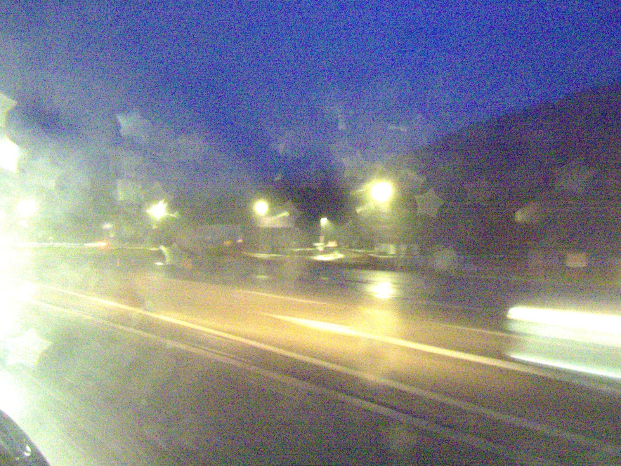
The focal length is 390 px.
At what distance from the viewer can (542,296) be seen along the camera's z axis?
325 inches

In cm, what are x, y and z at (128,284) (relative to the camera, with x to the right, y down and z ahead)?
(-577, 159, 1229)

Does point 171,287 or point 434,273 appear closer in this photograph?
point 171,287

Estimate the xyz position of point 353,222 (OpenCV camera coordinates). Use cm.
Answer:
(705, -164, 6324)

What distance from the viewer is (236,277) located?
44.2ft

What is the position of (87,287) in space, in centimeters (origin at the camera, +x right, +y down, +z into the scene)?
(-687, 162, 1199)

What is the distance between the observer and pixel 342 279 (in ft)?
40.4

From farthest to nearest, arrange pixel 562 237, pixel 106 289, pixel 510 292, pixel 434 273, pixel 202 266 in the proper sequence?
1. pixel 562 237
2. pixel 202 266
3. pixel 434 273
4. pixel 106 289
5. pixel 510 292

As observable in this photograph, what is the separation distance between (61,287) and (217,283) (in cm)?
474

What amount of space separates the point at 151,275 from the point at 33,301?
5.89m

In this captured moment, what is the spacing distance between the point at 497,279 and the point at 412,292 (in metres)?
3.60

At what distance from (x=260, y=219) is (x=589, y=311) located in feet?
53.7

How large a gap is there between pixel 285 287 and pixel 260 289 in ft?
2.44

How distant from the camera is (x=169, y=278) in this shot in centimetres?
1385

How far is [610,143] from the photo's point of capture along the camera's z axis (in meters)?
41.9

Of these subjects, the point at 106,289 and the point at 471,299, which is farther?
the point at 106,289

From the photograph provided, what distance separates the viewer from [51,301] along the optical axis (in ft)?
31.1

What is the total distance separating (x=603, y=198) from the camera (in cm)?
4232

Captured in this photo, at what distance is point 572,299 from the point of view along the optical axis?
7.81 metres

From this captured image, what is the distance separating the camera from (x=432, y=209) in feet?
133

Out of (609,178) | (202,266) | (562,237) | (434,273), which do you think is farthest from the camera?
(562,237)

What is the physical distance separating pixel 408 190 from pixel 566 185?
1853 inches
